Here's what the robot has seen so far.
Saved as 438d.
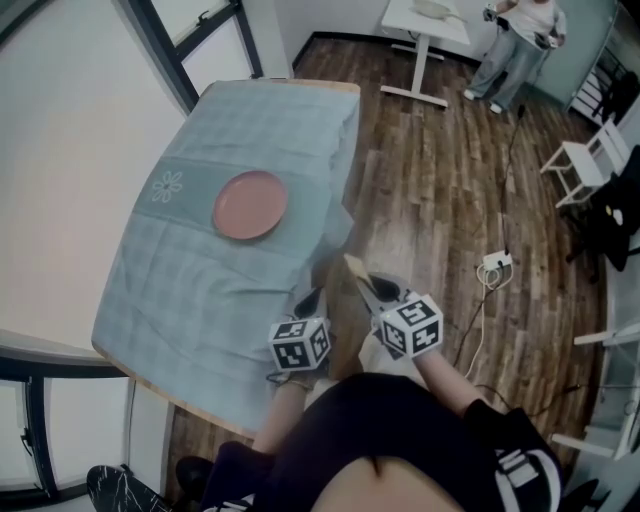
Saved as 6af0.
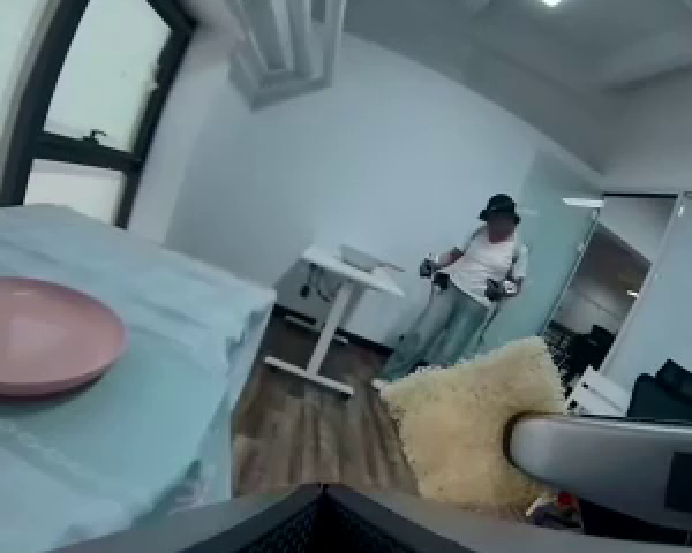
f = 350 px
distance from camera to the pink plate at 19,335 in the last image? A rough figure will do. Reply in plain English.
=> 0.3 m or so.
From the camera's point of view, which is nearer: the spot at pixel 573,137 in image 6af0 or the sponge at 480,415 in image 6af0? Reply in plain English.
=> Going with the sponge at 480,415 in image 6af0.
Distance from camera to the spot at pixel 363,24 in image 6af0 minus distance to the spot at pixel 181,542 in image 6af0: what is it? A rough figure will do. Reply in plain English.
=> Close to 2.6 m.
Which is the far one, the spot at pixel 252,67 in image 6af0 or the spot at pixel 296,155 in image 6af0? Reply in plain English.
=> The spot at pixel 296,155 in image 6af0, by depth.
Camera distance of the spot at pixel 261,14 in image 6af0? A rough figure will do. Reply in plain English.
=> It's roughly 1.8 m from the lens.
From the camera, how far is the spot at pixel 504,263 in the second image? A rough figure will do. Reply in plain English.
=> Depth: 2.3 m.
